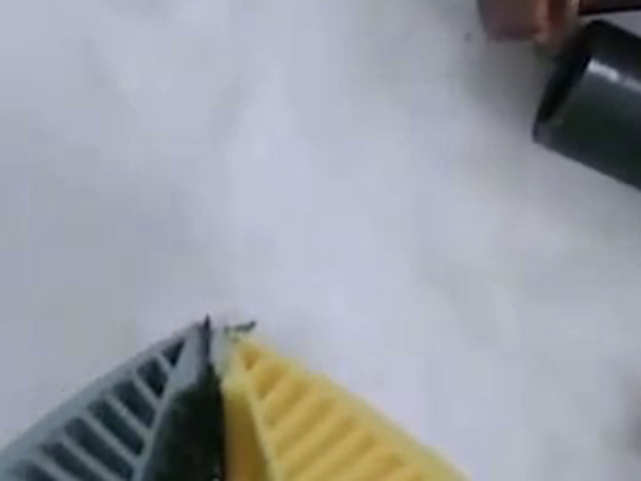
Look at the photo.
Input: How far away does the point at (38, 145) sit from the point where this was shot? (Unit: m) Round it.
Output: About 0.15 meters.
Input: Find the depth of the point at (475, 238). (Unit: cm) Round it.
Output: Looks like 15 centimeters.
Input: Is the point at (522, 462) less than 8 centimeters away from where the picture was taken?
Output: no
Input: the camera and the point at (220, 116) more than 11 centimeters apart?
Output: yes
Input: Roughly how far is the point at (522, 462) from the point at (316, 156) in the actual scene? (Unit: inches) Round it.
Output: I get 2 inches.
